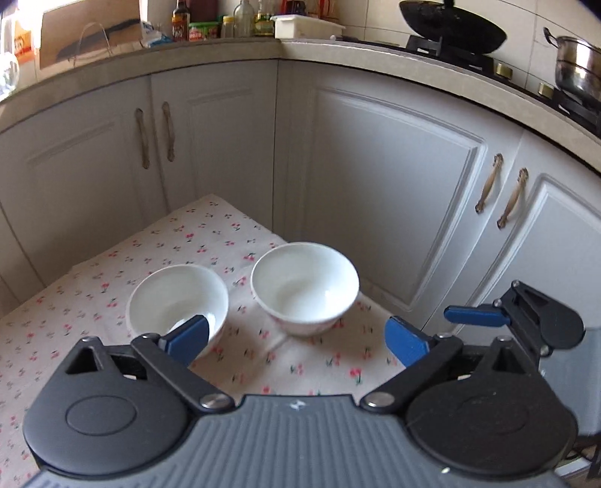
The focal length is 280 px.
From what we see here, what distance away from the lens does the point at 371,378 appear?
0.262 metres

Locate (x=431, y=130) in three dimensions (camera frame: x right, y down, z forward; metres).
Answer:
(0.285, -0.260, 0.507)

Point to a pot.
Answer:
[575,71]

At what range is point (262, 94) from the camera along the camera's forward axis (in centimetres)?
69.0

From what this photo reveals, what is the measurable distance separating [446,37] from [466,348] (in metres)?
0.730

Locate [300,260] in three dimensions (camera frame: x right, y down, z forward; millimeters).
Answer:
(4, 10, 332)

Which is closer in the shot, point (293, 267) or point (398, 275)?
point (293, 267)

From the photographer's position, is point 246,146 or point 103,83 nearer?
point 103,83

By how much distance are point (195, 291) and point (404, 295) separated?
66.7cm

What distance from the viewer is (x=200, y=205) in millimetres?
465

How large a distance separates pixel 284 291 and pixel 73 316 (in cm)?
29.4

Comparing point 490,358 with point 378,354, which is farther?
point 378,354

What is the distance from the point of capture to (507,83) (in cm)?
31.8

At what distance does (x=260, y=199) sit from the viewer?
3.058 ft

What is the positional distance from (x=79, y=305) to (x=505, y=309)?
1.573ft

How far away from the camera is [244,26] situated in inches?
27.38

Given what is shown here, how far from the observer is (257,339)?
29.2 cm

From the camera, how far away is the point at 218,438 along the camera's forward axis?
0.044 m
